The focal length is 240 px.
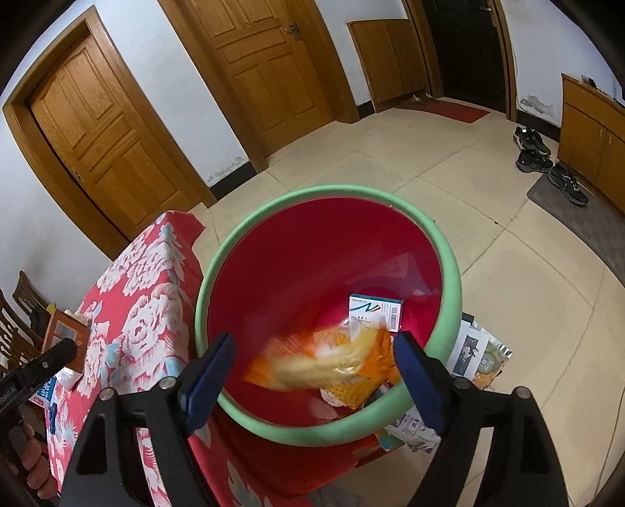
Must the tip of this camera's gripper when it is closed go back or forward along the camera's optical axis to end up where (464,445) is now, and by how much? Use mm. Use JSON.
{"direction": "back", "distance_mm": 88}

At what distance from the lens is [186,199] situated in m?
1.660

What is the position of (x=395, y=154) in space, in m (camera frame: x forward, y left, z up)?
(1.210, -0.474, 0.676)

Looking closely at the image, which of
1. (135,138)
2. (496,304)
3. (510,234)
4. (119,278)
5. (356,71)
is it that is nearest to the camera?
(119,278)

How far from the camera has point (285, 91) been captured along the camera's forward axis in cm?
150.0

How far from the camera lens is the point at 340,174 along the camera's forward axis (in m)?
1.248

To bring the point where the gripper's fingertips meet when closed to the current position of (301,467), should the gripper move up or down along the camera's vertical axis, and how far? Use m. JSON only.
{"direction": "down", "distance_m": 0.153}

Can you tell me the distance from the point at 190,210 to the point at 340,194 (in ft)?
6.091

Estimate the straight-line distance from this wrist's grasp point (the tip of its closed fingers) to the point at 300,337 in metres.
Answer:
0.257

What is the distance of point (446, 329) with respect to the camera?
0.119m

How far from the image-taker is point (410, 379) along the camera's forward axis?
0.085 metres

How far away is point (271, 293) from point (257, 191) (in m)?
1.305

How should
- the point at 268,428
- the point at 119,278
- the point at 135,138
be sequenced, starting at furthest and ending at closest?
the point at 135,138, the point at 119,278, the point at 268,428

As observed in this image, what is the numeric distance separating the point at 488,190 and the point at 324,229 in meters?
0.989

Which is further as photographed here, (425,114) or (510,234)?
(425,114)

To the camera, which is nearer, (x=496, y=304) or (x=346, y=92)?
(x=496, y=304)

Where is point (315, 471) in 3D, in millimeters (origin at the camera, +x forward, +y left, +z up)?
(175, -2, -198)

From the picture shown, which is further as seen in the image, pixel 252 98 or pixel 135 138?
pixel 252 98

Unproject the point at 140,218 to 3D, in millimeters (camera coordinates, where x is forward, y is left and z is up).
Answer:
(1570, 1429, 435)

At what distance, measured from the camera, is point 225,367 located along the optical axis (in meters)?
0.093

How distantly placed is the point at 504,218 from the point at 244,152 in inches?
62.82

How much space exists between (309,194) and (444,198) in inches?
34.46

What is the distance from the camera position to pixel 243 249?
0.891ft

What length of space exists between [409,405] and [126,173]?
6.738ft

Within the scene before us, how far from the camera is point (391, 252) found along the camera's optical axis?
27.1 centimetres

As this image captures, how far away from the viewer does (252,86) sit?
135.9cm

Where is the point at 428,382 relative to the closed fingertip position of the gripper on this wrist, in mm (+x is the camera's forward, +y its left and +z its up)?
(-58, -40, -3)
